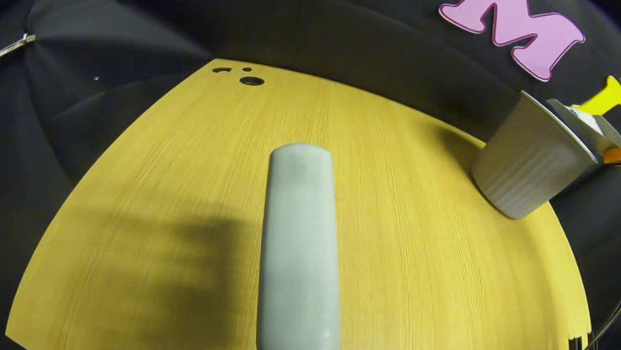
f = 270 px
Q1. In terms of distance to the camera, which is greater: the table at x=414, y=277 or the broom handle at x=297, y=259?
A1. the table

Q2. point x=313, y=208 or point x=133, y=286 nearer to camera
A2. point x=313, y=208

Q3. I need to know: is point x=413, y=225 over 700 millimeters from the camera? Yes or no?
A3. no

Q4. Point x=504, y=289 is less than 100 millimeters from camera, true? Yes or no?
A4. no

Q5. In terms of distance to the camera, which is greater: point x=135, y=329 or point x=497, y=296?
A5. point x=497, y=296

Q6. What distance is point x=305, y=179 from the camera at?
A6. approximately 138 millimeters

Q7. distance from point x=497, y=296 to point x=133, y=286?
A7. approximately 456 millimeters

